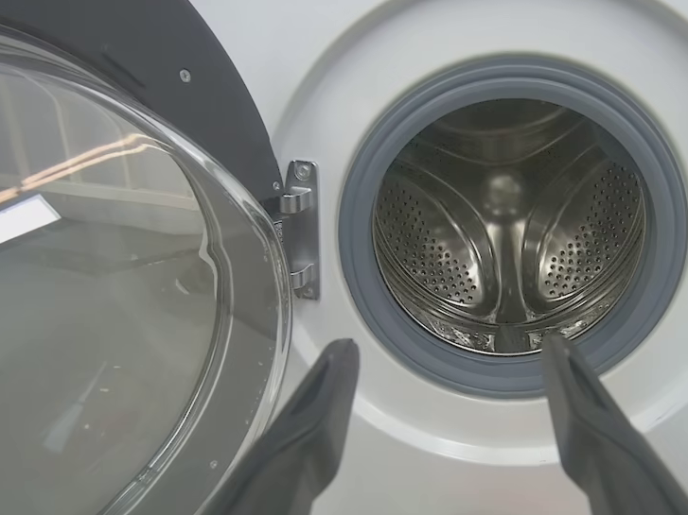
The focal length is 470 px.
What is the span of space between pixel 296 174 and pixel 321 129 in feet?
0.154

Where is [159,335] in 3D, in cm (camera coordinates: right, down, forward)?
(-11.6, 5.2, 32.7)

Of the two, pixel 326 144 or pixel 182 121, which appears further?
pixel 326 144

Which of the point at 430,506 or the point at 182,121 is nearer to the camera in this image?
the point at 182,121

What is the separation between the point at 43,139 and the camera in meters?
0.242

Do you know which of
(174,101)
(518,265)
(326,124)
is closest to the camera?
(174,101)

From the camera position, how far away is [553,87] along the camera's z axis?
0.353 m

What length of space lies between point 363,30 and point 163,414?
0.327m

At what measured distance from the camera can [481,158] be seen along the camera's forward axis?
713mm

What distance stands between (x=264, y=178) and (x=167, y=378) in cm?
16.3

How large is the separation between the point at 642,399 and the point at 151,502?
443 mm

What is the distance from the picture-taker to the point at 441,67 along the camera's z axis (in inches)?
14.89

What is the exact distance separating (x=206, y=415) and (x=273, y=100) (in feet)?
0.849

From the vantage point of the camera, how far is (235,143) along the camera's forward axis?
355mm

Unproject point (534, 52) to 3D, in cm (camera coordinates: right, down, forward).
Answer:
(15.1, -16.6, 35.1)

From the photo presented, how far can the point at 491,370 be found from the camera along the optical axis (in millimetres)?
482

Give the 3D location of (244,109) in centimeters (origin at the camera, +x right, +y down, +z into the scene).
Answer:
(-6.8, -10.6, 35.5)

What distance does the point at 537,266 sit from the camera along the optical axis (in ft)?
2.427

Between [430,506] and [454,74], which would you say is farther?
[430,506]

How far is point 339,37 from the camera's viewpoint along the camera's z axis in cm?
38.1

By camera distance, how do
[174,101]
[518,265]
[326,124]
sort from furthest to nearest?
[518,265] → [326,124] → [174,101]

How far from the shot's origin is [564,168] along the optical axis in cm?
65.8

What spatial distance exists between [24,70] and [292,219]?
0.237m
